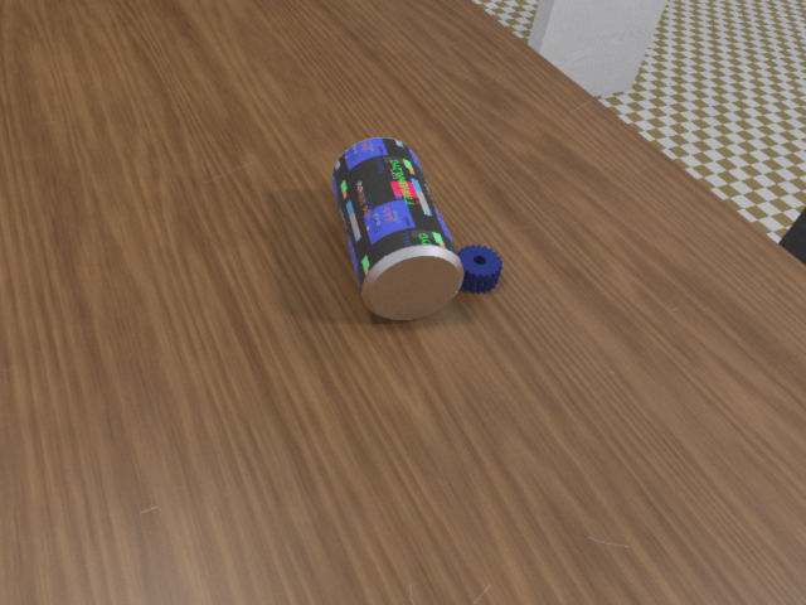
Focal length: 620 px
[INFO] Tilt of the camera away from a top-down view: 43°
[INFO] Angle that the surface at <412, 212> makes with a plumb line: 85°
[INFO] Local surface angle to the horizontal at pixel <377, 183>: 22°
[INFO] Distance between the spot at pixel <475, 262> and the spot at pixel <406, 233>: 3.5 inches
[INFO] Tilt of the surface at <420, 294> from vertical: 0°
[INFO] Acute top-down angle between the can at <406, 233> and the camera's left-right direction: 76°
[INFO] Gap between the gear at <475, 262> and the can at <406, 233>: 0.5 inches
